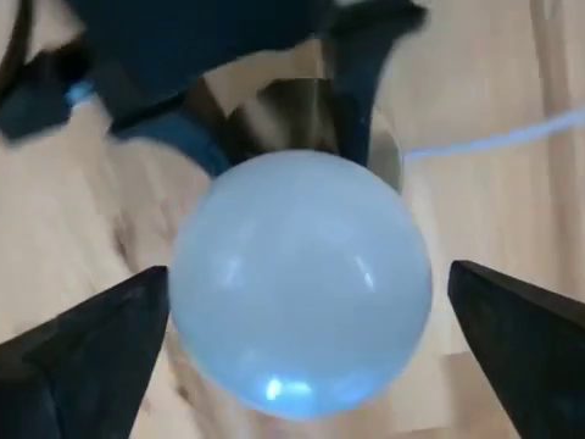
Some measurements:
Question: Q: distance between point (126, 144) and point (61, 251), in meters? Format: JSON
Answer: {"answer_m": 0.080}

Question: Determine the distance from point (62, 376) to point (555, 121). I need it in meters. Format: JSON
Answer: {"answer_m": 0.242}

Question: camera to point (65, 235) distance pls
I need it in meters. Format: JSON
Answer: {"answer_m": 0.232}

Question: Give me the depth of point (555, 121). I need it in meters. Format: JSON
Answer: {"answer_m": 0.211}

Question: Between point (65, 235) and point (443, 177), how far is it, in meters? Format: JSON
Answer: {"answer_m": 0.222}

Question: Tell me how far into the scene point (126, 144) sits, measured from the camera. I need it in meters. Format: JSON
Answer: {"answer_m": 0.216}

Question: Need the camera-distance difference: point (61, 251) minus point (62, 376). I need it in meters. Format: JSON
Answer: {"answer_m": 0.174}

